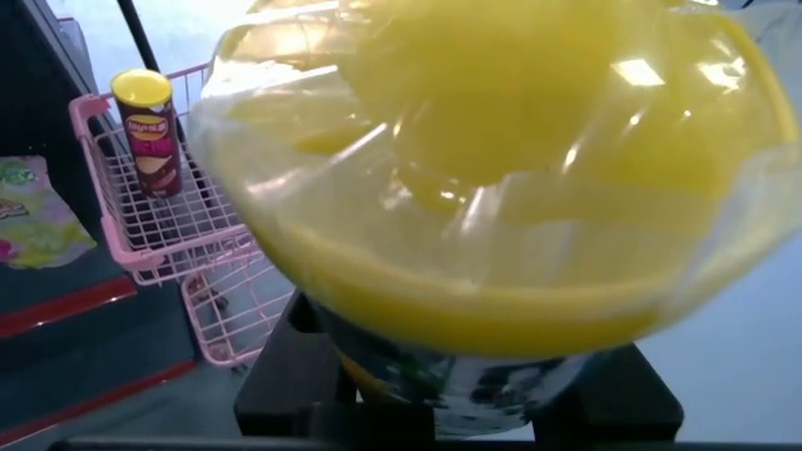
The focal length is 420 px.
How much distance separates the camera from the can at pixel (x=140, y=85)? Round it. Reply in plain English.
It's about 0.55 m away.
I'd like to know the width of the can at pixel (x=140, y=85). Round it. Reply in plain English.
I'd say 0.07 m.
